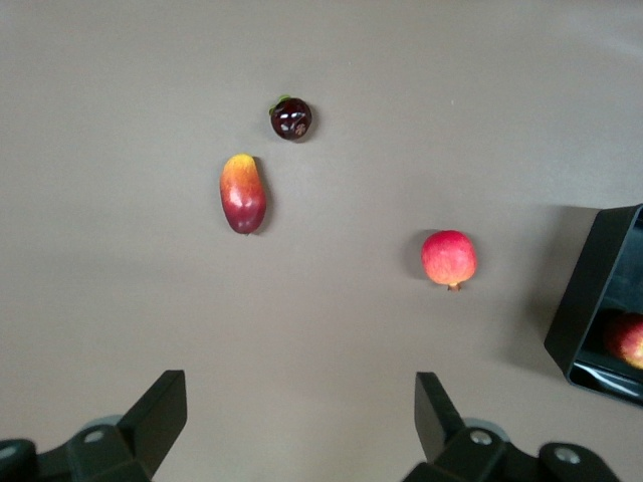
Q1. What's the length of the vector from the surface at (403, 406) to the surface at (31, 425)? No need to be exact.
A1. 72 cm

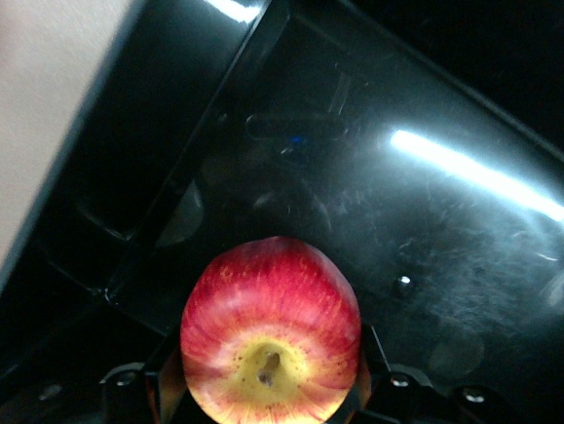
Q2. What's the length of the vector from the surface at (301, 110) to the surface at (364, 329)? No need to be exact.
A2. 12 cm

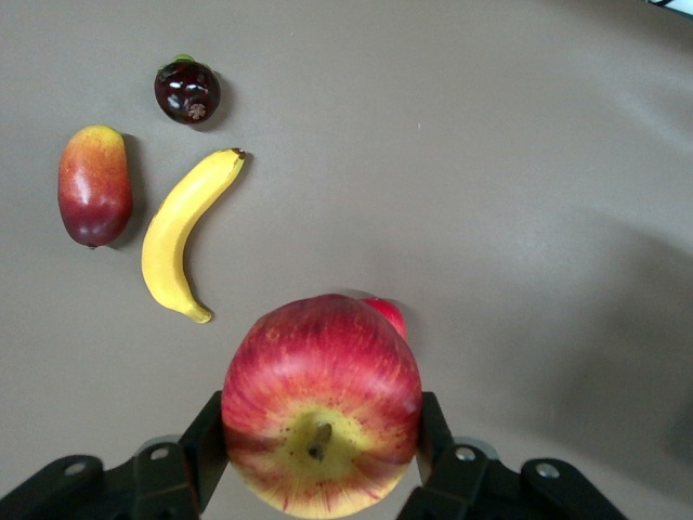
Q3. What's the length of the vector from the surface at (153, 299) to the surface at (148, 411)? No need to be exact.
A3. 14 cm

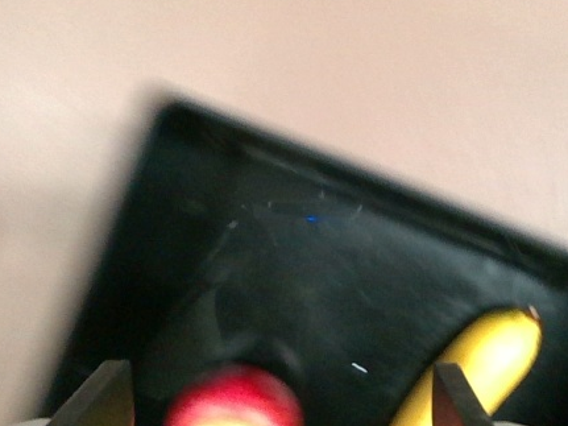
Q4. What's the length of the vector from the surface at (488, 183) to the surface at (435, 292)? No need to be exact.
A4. 8 cm

